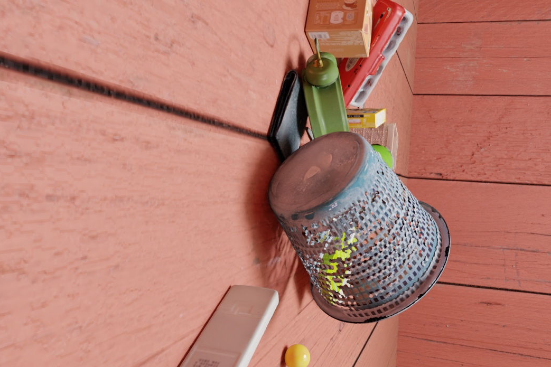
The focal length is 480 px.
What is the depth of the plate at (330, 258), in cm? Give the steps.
Opposite edges: (326, 228), (334, 303)
Real span ≈ 14.3 cm
Span in the image = sqrt((334 - 326)^2 + (303 - 228)^2) = 75 px
Distance from the camera = focal length * real span / span in the image = 480 * 14.3 / 75 = 91.5 cm
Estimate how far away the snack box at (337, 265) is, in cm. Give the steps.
Opposite edges: (337, 235), (335, 303)
Real span ≈ 11.8 cm
Span in the image = sqrt((337 - 335)^2 + (303 - 235)^2) = 68 px
Distance from the camera = focal length * real span / span in the image = 480 * 11.8 / 68 = 83.3 cm
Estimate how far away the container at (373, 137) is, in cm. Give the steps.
Opposite edges: (350, 129), (394, 169)
Real span ≈ 13.6 cm
Span in the image = sqrt((394 - 350)^2 + (169 - 129)^2) = 59 px
Distance from the camera = focal length * real span / span in the image = 480 * 13.6 / 59 = 110.6 cm
